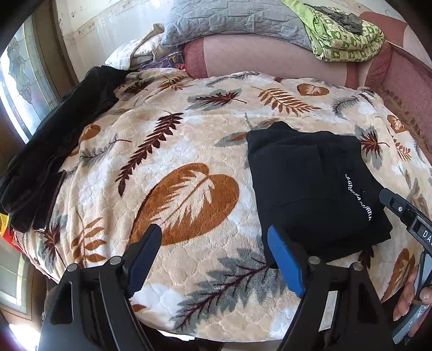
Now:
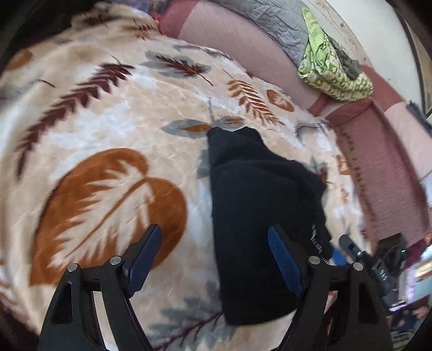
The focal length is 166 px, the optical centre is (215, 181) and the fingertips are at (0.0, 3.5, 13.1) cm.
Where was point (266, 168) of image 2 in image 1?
[286, 144]
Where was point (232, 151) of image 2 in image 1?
[262, 142]
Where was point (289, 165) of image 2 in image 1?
[309, 135]
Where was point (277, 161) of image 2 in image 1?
[298, 136]
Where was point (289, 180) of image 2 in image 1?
[310, 146]
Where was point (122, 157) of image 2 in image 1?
[190, 168]
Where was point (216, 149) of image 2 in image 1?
[249, 144]
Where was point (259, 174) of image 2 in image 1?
[282, 149]
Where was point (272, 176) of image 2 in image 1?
[293, 148]
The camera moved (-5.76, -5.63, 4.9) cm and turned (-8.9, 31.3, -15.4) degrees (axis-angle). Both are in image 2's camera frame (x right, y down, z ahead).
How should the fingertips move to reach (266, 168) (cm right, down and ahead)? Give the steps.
Match in image 1: (286, 144)
Lens distortion: too large to triangulate
Depth ≈ 16.3 cm
Right of the camera ≈ 5.2 cm
Down from the camera ≈ -1.3 cm
Offset = (right, down, depth) - fingertips = (5.2, -1.3, 16.3) - (0.0, 3.5, 13.1) = (5.2, -4.8, 3.2) cm
Is that point where the fingertips would close? no
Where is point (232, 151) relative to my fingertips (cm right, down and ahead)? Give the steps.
Match in image 1: (262, 142)
Lens distortion: small
With the camera's turn undone = (262, 142) rotated by (8.9, -31.3, 15.4) degrees = (183, 116)
Parallax in x = 183 - 232 = -49 px
Pixels from centre = 183 - 215 = -32 px
Depth = (focal length × move right - pixels from centre × move ahead) / parallax = (166 × (-5.76) - (-32) × 4.9) / (-49) = (-956.16 - (-156.8)) / (-49) = -799.36 / (-49) = 16.3 cm
Right of the camera = (x - centre x) × depth / focal length = (232 - 215) × 16.3 / 166 = 1.7 cm
Down from the camera = (y - centre y) × depth / focal length = (151 - 181) × 16.3 / 166 = -2.9 cm
Offset = (right, down, depth) - fingertips = (1.7, -2.9, 16.3) - (0.0, 3.5, 13.1) = (1.7, -6.4, 3.2) cm
Is that point where the fingertips would close? no
